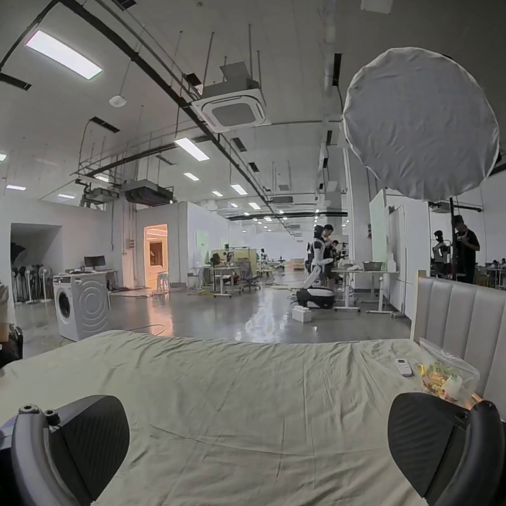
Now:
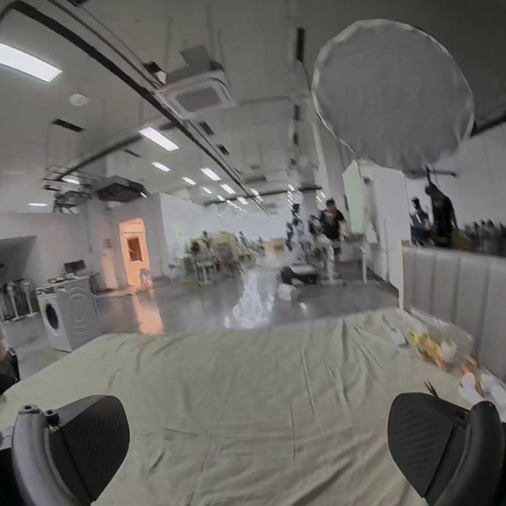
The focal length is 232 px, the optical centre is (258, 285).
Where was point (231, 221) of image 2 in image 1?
[254, 237]
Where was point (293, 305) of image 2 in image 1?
[305, 327]
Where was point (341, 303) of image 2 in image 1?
[353, 330]
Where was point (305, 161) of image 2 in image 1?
[333, 186]
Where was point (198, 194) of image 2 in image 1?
[224, 207]
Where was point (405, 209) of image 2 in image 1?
[426, 241]
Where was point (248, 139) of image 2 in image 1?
[279, 159]
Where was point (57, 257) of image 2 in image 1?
[79, 249]
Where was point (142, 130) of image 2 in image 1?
[177, 140]
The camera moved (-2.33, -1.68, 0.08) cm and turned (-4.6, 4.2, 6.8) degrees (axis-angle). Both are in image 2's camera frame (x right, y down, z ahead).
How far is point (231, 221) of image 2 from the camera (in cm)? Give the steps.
Match in image 1: (254, 237)
Lens distortion: small
Corrected for the turn = (254, 237) rotated by (4.6, -4.2, -6.8) degrees = (230, 219)
Parallax in y = 219 - 221 = -2 px, too small to triangulate
Depth by eye ≈ 754.9 cm
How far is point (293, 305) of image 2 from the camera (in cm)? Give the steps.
Match in image 1: (305, 327)
Lens distortion: small
Corrected for the turn = (305, 327) rotated by (4.6, -4.2, -6.8) degrees = (291, 303)
Parallax in x = 291 - 293 = -2 px, too small to triangulate
Depth by eye ≈ 315.4 cm
